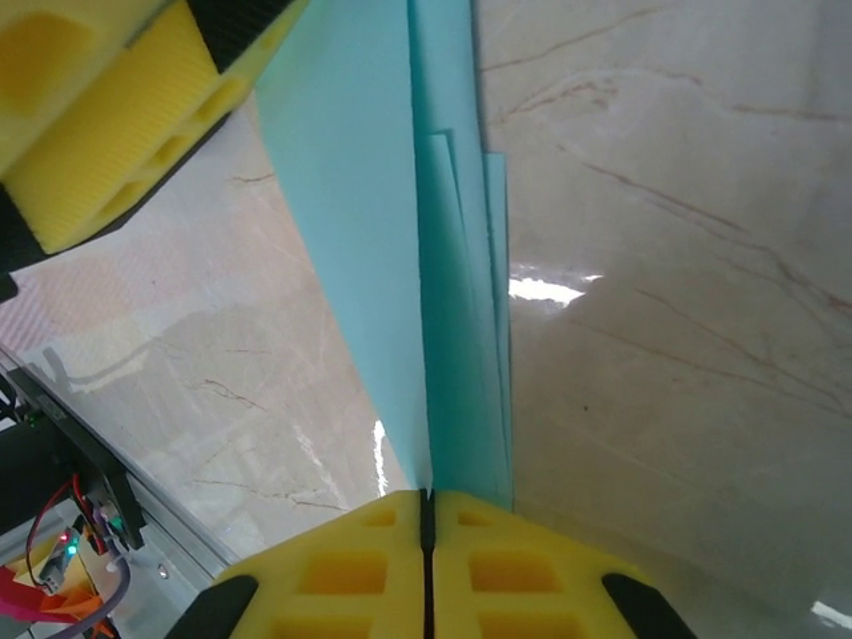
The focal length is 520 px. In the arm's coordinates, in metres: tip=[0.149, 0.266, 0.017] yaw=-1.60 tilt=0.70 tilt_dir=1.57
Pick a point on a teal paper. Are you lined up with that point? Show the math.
Teal paper: at (336, 87)
Going straight down, the gripper lands at: (459, 488)
Gap right in the image: about -0.023 m
Gap up in the image: about 0.069 m
Image right, in the arm's axes = (cos(yaw), sin(yaw)) = (cos(-1.60), sin(-1.60)) = (-0.029, -1.000)
Image up, in the arm's axes = (-sin(yaw), cos(yaw)) = (1.000, -0.029)
Move = gap right * image right + gap up * image up = -0.023 * (-0.029, -1.000) + 0.069 * (1.000, -0.029) = (0.070, 0.021) m
New position = tip + move = (0.149, 0.266) + (0.070, 0.021) = (0.219, 0.287) m
Distance to move = sqrt(0.070^2 + 0.021^2) = 0.073 m
Lined up (within 0.02 m)? 0.073 >= 0.02, so no
